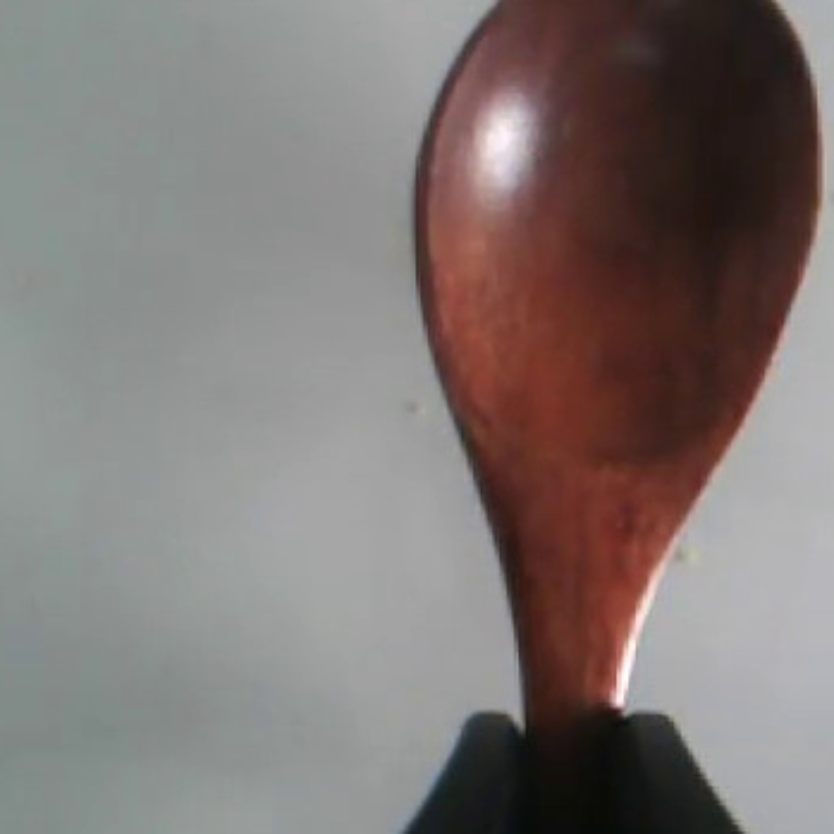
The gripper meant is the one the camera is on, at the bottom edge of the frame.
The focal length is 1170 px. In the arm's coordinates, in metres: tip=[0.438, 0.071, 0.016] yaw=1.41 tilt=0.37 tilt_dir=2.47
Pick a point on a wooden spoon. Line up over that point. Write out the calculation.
Wooden spoon: pixel (615, 373)
Where the gripper would land: (568, 799)
Offset right in the image: about 0.000 m
Offset up in the image: about 0.043 m
Image right, in the arm's axes = (cos(yaw), sin(yaw)) = (cos(1.41), sin(1.41)) = (0.160, 0.987)
Image up, in the arm's axes = (-sin(yaw), cos(yaw)) = (-0.987, 0.160)
Move = offset right * image right + offset up * image up = 0.000 * (0.160, 0.987) + 0.043 * (-0.987, 0.160) = (-0.042, 0.007) m
Goal = tip + move = (0.438, 0.071) + (-0.042, 0.007) = (0.396, 0.078) m
Length of the move = sqrt((-0.042)^2 + 0.007^2) = 0.043 m
Lined up before the move (within 0.02 m)? 0.043 >= 0.02, so no
